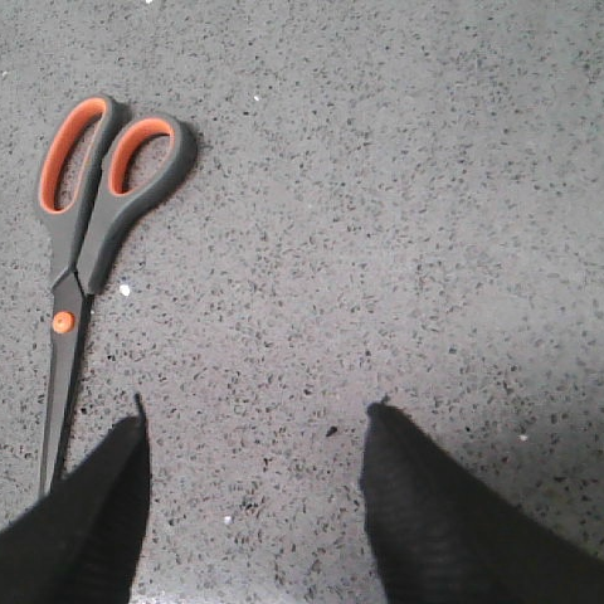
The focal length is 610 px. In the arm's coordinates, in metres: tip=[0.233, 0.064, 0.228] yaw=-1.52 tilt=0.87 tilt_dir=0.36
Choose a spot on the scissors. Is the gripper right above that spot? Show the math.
Scissors: pixel (88, 229)
Spot straight below the gripper: (373, 513)
Error right in the image ≈ -0.115 m
Error up in the image ≈ 0.129 m
Image right, in the arm's axes = (cos(yaw), sin(yaw)) = (cos(-1.52), sin(-1.52)) = (0.051, -0.999)
Image up, in the arm's axes = (-sin(yaw), cos(yaw)) = (0.999, 0.051)
Move = error right · image right + error up · image up = -0.115 · (0.051, -0.999) + 0.129 · (0.999, 0.051) = (0.123, 0.121) m
Goal = tip + move = (0.233, 0.064) + (0.123, 0.121) = (0.356, 0.185) m
Distance to move = √(0.123² + 0.121²) = 0.173 m
Lined up (within 0.02 m)? 0.173 ≥ 0.02, so no
